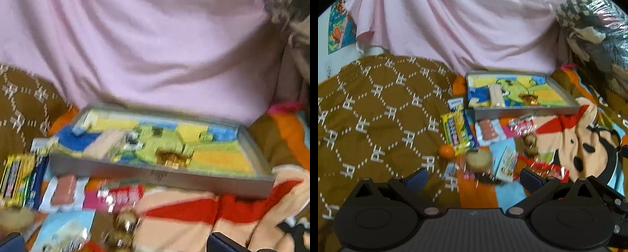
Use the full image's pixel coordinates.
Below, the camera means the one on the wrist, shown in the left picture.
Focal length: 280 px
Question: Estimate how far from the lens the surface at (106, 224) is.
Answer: 34.5 cm

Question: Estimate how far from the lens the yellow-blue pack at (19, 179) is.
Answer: 37.8 cm

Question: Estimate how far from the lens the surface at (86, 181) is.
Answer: 40.5 cm

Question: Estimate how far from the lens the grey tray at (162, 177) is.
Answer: 39.7 cm

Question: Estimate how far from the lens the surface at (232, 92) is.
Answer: 65.1 cm

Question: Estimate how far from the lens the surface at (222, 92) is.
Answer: 64.8 cm

